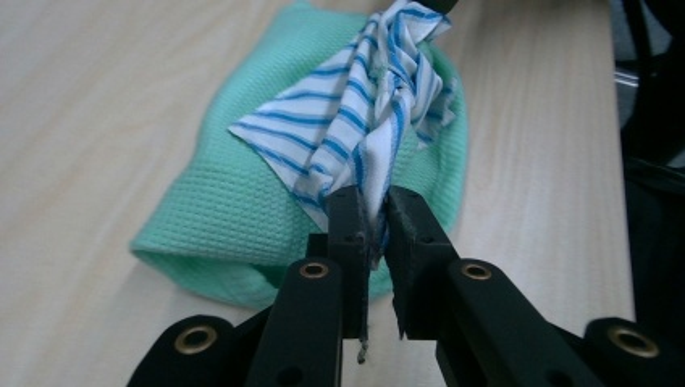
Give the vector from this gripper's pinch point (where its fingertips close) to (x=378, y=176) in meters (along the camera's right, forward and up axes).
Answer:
(0.001, -0.014, 0.012)

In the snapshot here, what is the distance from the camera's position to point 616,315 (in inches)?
5.86

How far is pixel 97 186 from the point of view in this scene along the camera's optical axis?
162mm

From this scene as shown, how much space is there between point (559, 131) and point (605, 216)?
0.172 ft

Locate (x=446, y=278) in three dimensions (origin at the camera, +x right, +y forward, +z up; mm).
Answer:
(20, 69, -17)

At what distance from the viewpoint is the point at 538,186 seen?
177mm

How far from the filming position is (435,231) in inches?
3.06

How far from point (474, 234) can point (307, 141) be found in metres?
0.09

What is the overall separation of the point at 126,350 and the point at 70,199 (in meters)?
0.08

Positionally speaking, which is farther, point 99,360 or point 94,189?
point 94,189

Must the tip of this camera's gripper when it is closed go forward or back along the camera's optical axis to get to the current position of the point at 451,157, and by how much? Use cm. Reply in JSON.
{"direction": "forward", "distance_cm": 4.1}

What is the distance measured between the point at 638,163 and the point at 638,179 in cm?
1.8

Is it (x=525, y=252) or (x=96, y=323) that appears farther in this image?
(x=525, y=252)

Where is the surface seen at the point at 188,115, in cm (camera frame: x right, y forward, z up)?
(-8.1, 18.4, 4.1)

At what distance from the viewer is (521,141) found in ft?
0.62

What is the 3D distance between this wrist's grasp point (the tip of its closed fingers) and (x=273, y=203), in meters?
0.03

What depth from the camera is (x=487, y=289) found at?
0.06 m

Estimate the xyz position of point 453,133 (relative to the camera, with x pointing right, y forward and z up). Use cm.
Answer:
(4.8, 15.4, 2.7)

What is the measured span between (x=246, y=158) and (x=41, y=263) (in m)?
0.11

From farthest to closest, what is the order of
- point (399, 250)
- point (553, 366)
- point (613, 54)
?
point (613, 54), point (399, 250), point (553, 366)

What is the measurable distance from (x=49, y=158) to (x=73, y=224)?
0.04 meters

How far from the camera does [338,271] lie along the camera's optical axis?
68 mm

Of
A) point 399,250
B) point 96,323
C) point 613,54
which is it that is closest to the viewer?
point 399,250

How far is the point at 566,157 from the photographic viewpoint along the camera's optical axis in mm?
187

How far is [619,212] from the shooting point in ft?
0.57

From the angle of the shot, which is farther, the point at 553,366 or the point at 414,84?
the point at 414,84

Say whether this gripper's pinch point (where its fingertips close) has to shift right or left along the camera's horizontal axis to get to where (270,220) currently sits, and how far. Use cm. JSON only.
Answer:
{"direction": "left", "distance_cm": 3.1}
